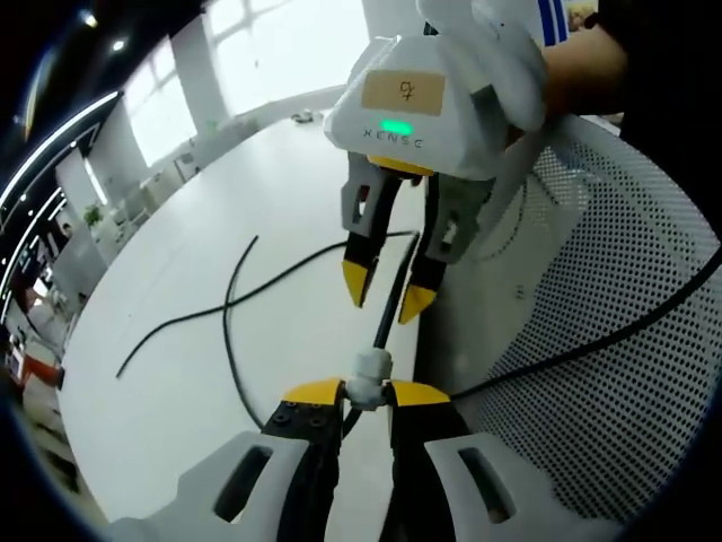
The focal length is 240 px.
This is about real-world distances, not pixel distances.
- distance from the point at [308, 339] to the point at [331, 320]: 3.5 cm
- nearer the camera, the point at [331, 320] or the point at [300, 82]: The point at [331, 320]
- estimated depth of the point at [308, 339]: 26.1 cm
- depth of the point at [274, 342]: 26.4 cm
- lens-to-point at [245, 411] distance: 20.7 cm
- nearest pick (the point at [267, 163], the point at [369, 195]): The point at [369, 195]
